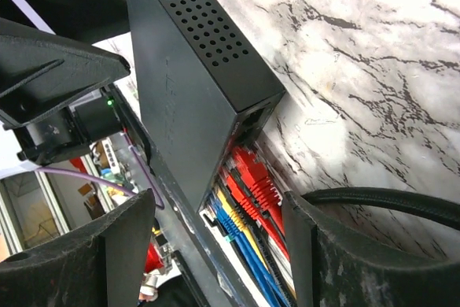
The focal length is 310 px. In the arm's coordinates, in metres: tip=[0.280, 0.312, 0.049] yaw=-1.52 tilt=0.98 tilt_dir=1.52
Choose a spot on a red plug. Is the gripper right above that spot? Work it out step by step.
Red plug: pixel (254, 173)
Going straight down, the gripper lands at: (246, 181)
Error right in the picture: about 0.003 m
Error up in the picture: about 0.008 m
Picture right, in the arm's axes = (cos(yaw), sin(yaw)) = (cos(-1.52), sin(-1.52)) = (0.051, -0.999)
Picture up, in the arm's axes = (-sin(yaw), cos(yaw)) = (0.999, 0.051)
Move = error right * picture right + error up * picture up = 0.003 * (0.051, -0.999) + 0.008 * (0.999, 0.051) = (0.008, -0.003) m
Goal = tip + move = (0.280, 0.312) + (0.008, -0.003) = (0.288, 0.309) m
Distance to move = sqrt(0.008^2 + (-0.003)^2) = 0.009 m
Lined up (within 0.02 m)? 0.009 < 0.02, so yes
